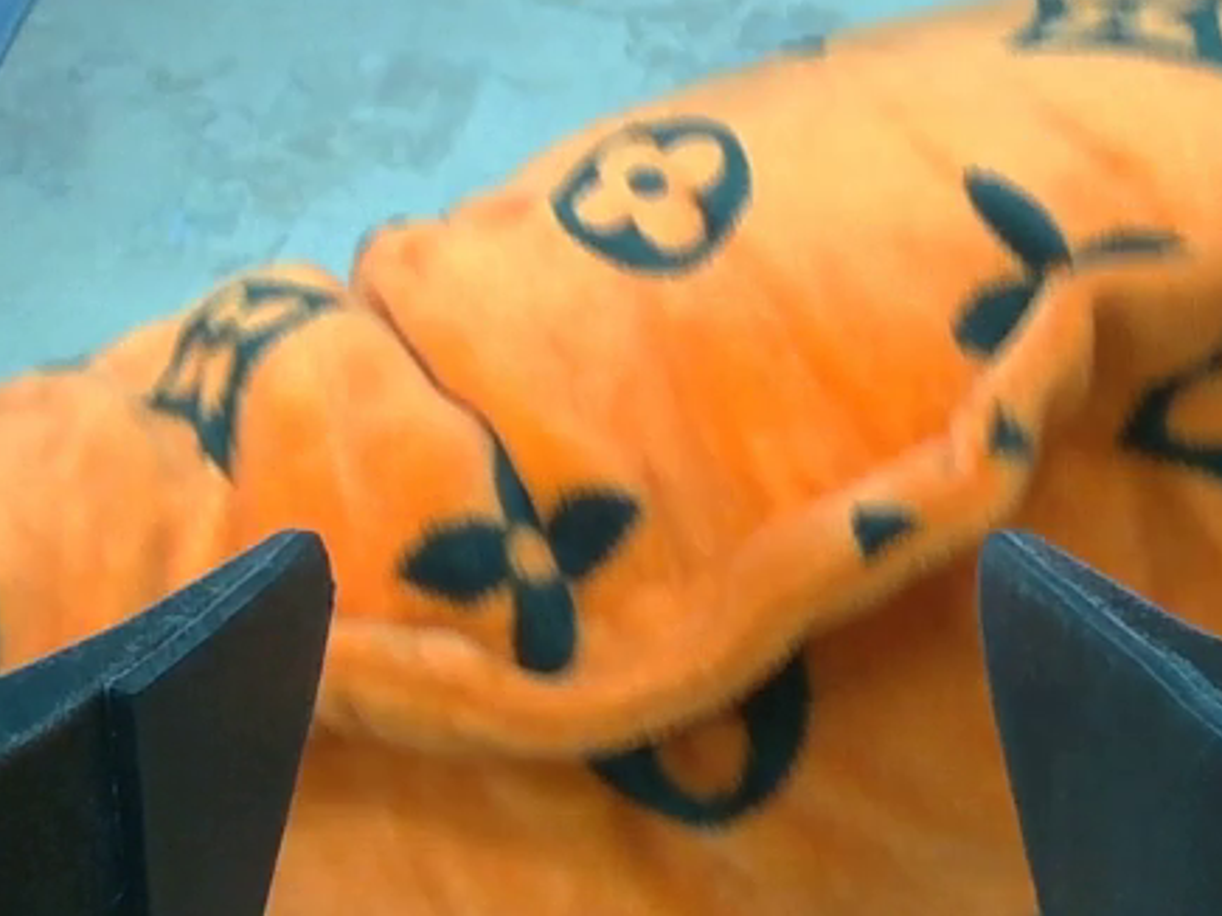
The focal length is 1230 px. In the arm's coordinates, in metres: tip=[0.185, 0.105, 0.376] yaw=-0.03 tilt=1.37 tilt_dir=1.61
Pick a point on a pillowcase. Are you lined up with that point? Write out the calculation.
Pillowcase: pixel (855, 355)
Going straight down, the gripper lands at: (783, 700)
Gap right in the image ≈ 0.018 m
Gap up in the image ≈ 0.063 m
Image right, in the arm's axes = (cos(yaw), sin(yaw)) = (cos(-0.03), sin(-0.03)) = (1.000, -0.030)
Image up, in the arm's axes = (-sin(yaw), cos(yaw)) = (0.030, 1.000)
Move = gap right × image right + gap up × image up = 0.018 × (1.000, -0.030) + 0.063 × (0.030, 1.000) = (0.020, 0.062) m
New position = tip + move = (0.185, 0.105) + (0.020, 0.062) = (0.205, 0.167) m
Length of the move = √(0.020² + 0.062²) = 0.065 m
Lined up (within 0.02 m)? 0.065 ≥ 0.02, so no
